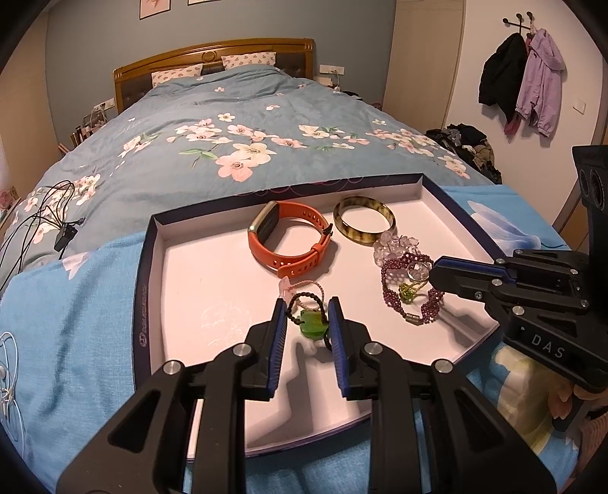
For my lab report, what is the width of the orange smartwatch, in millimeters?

61 millimetres

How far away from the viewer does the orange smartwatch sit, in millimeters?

162 millimetres

